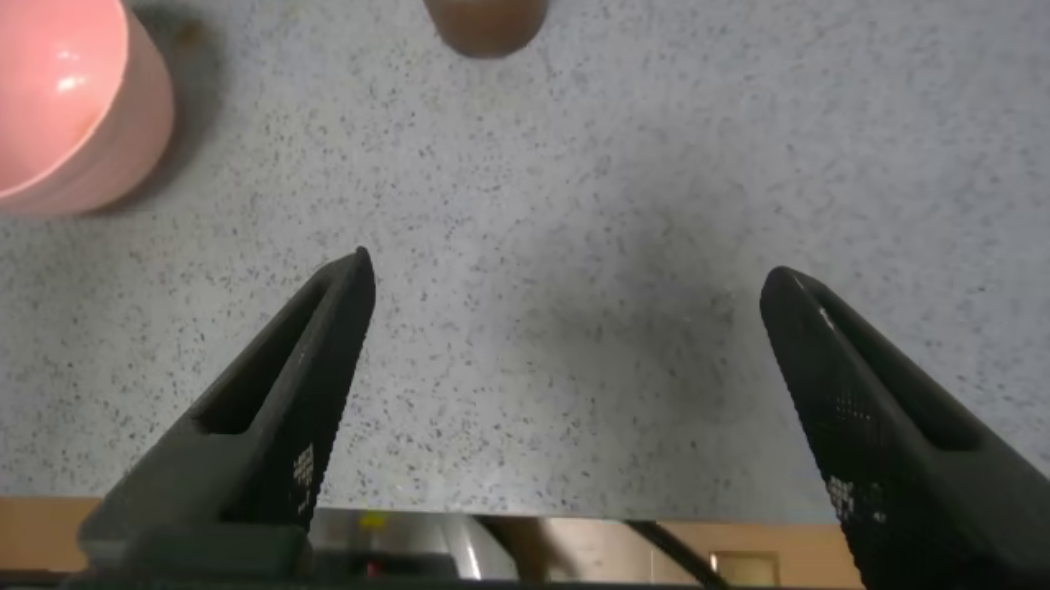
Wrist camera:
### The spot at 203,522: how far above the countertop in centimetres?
roughly 22.0 centimetres

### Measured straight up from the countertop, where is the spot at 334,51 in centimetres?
roughly 0.0 centimetres

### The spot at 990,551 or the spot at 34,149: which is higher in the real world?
the spot at 990,551

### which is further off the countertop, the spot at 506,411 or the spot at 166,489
the spot at 166,489

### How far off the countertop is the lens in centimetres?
roughly 28.3 centimetres

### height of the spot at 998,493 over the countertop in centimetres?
roughly 20.5 centimetres

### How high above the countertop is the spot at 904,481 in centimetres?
roughly 19.9 centimetres

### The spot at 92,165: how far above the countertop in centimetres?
roughly 5.9 centimetres

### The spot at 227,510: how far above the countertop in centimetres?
roughly 21.8 centimetres

